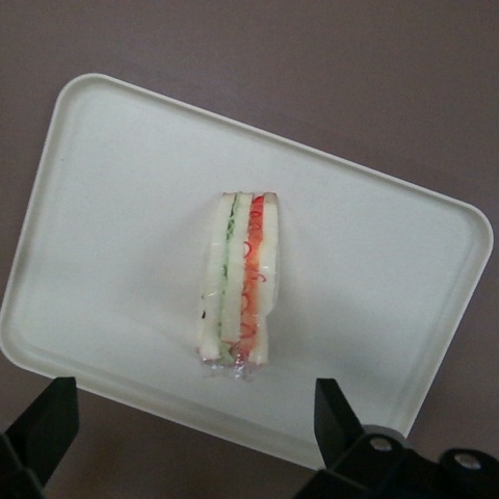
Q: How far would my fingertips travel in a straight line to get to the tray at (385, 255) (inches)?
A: 9.3 inches.
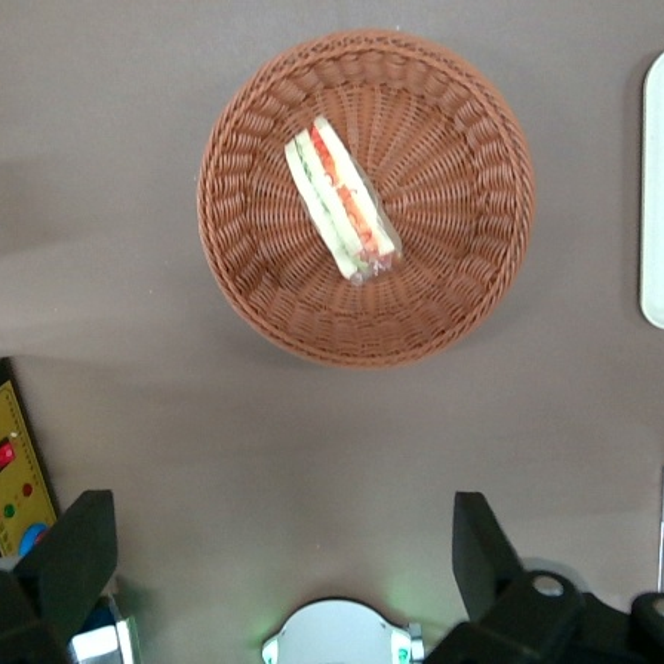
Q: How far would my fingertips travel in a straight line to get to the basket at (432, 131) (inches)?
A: 16.8 inches.
